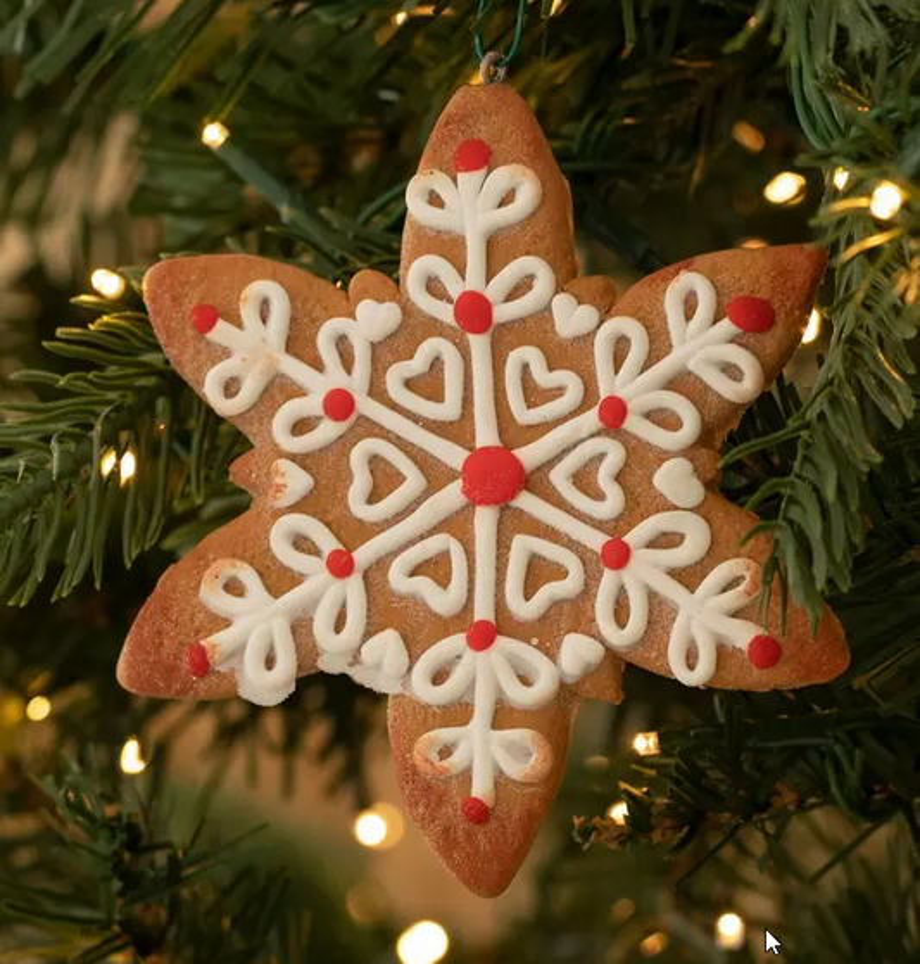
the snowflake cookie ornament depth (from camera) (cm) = 23.2
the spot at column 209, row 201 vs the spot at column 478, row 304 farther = spot at column 209, row 201
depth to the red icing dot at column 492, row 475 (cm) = 23.2
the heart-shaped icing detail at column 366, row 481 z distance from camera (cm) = 23.6
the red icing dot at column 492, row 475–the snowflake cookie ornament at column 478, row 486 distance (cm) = 0.2
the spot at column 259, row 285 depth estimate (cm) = 23.8
